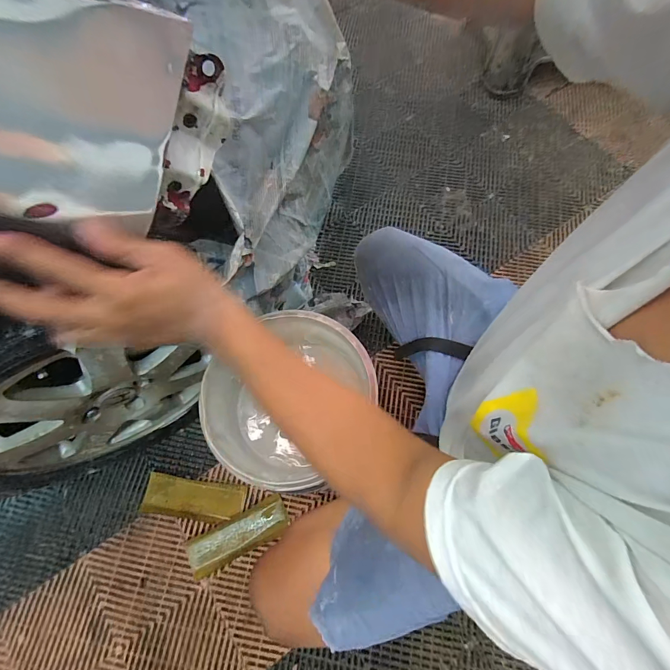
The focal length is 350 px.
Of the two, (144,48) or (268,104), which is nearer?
(144,48)

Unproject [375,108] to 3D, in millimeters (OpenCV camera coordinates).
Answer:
(141, -800, 1223)

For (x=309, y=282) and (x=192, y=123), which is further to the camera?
(x=309, y=282)

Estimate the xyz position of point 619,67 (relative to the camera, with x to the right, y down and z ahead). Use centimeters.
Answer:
(16.3, -15.3, 19.8)

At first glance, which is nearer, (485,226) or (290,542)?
(290,542)

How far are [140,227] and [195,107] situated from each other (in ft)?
0.432

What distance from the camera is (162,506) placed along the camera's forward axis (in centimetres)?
81.5

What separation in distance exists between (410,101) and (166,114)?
1193mm

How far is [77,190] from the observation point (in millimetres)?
286

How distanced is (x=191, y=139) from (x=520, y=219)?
100.0 centimetres

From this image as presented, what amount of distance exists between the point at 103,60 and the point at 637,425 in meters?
0.429

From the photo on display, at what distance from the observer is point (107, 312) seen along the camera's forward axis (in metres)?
0.284

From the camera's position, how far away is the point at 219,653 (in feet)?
2.362

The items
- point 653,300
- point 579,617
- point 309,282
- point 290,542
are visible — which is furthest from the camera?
point 309,282

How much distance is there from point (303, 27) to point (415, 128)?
78.8 centimetres

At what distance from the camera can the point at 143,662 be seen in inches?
28.26

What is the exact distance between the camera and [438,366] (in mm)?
579

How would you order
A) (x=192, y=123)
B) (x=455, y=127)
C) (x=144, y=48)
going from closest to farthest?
(x=144, y=48), (x=192, y=123), (x=455, y=127)

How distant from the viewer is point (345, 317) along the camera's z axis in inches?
35.04

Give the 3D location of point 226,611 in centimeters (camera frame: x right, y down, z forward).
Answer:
(-23.3, 59.3, 74.3)

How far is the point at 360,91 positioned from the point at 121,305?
131.3cm

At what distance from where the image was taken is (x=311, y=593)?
44.5 cm

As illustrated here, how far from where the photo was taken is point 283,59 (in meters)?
0.500
